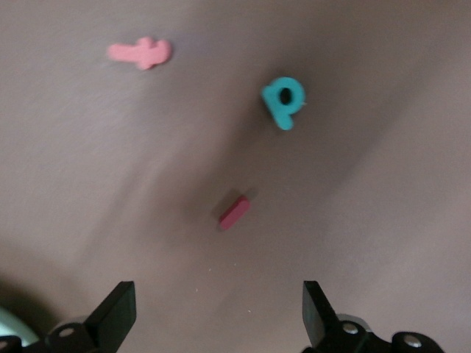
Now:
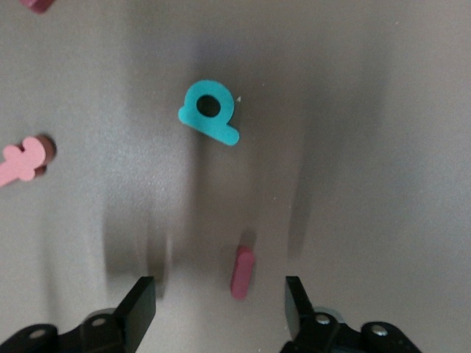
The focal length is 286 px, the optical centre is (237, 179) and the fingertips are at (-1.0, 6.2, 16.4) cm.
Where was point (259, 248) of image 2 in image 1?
[253, 203]
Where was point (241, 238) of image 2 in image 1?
[247, 191]
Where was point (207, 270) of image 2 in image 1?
[210, 198]
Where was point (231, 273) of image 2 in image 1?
[226, 210]
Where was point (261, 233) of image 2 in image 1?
[261, 195]
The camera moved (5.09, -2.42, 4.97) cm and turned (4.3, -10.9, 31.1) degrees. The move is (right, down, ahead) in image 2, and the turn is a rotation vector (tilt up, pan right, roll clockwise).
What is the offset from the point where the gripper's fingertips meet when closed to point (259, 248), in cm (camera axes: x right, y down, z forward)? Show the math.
Same point in image 1: (253, 203)
Lens distortion: small
Without the rotation = (253, 203) rotated by (-4.3, 10.9, -31.1) degrees = (323, 198)
Shift in x = 323 − 259 = 64 px
Pixels from centre = 323 − 237 = 86 px
Depth = (focal length × move right − pixels from centre × move ahead) / shift = (286 × 5.09 − 86 × 4.97) / 64 = (1455.74 − 427.42) / 64 = 1028.32 / 64 = 16.1 cm
Right of the camera = (x − centre x) × depth / focal length = (259 − 237) × 16.1 / 286 = 1.2 cm
Down from the camera = (y − centre y) × depth / focal length = (248 − 179) × 16.1 / 286 = 3.9 cm
From the fingertips = (right, down, depth) − fingertips = (1.2, 3.9, 16.1) − (-1.0, 6.2, 16.4) = (2.2, -2.3, -0.3) cm
If I closed now, would that point be between the fingertips? no
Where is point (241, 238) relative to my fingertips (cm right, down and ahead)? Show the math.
Same point in image 1: (247, 191)
Lens distortion: small
Without the rotation = (247, 191) rotated by (-4.3, 10.9, -31.1) degrees = (311, 190)
Shift in x = 311 − 241 = 70 px
Pixels from centre = 311 − 237 = 74 px
Depth = (focal length × move right − pixels from centre × move ahead) / shift = (286 × 5.09 − 74 × 4.97) / 70 = (1455.74 − 367.78) / 70 = 1087.96 / 70 = 15.5 cm
Right of the camera = (x − centre x) × depth / focal length = (241 − 237) × 15.5 / 286 = 0.2 cm
Down from the camera = (y − centre y) × depth / focal length = (238 − 179) × 15.5 / 286 = 3.2 cm
From the fingertips = (right, down, depth) − fingertips = (0.2, 3.2, 15.5) − (-1.0, 6.2, 16.4) = (1.2, -3.0, -0.9) cm
If I closed now, would that point be between the fingertips? no
